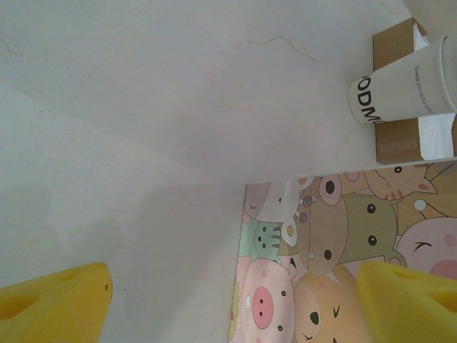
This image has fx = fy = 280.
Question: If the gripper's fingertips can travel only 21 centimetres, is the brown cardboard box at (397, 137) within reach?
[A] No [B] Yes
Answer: [A] No

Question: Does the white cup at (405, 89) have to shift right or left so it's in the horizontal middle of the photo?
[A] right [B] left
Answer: [B] left

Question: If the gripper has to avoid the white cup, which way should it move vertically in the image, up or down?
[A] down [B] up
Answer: [A] down

